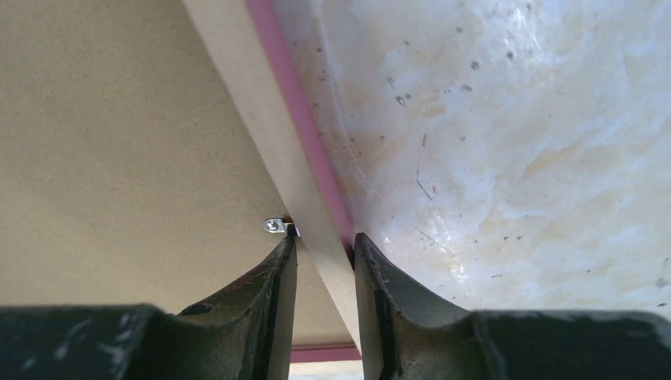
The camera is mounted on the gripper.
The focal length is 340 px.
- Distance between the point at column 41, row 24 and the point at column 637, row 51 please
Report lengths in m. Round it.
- 0.18 m
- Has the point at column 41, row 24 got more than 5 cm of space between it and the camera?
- yes
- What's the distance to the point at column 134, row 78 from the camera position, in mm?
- 118 mm
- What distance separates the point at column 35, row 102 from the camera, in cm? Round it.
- 13 cm
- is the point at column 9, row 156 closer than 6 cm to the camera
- no
